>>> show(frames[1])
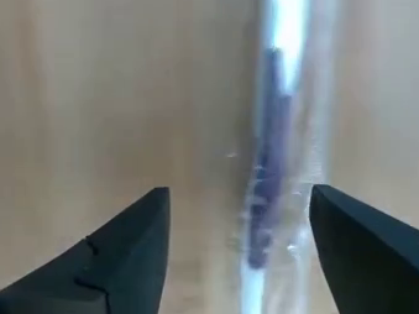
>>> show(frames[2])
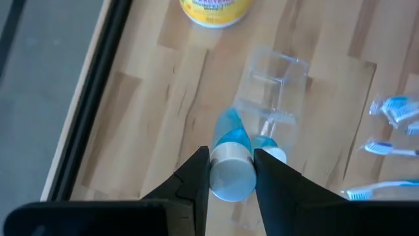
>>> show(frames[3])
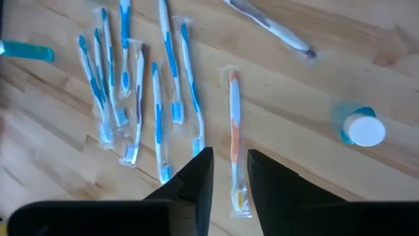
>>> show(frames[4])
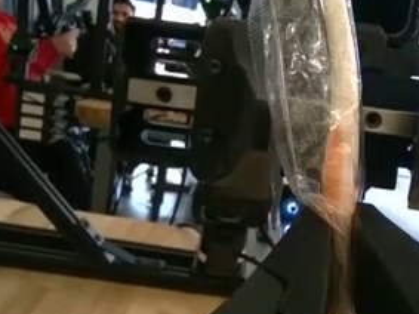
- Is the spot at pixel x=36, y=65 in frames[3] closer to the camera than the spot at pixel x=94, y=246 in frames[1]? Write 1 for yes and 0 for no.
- 0
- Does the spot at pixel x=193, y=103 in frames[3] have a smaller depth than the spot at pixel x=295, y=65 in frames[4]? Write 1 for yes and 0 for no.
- 0
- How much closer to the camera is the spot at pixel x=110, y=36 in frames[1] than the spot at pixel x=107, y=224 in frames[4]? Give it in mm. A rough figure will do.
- 620 mm.
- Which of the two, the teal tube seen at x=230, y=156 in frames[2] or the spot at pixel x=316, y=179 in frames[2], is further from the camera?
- The spot at pixel x=316, y=179 in frames[2].
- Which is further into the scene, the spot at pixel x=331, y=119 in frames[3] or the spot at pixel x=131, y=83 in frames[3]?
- The spot at pixel x=131, y=83 in frames[3].
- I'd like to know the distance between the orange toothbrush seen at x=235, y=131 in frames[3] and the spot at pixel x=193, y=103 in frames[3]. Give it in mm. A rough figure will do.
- Roughly 71 mm.
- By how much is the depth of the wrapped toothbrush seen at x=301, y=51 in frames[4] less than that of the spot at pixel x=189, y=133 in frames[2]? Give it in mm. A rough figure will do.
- 219 mm.
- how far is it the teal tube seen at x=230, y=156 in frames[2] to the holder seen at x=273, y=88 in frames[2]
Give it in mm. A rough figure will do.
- Roughly 248 mm.
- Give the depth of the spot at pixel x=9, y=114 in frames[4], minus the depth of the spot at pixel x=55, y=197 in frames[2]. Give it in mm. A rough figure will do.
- 1450 mm.
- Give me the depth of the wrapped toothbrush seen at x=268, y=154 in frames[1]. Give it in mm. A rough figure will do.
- Roughly 109 mm.
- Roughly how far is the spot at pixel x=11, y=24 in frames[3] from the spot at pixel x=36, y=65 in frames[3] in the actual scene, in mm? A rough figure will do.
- Roughly 100 mm.
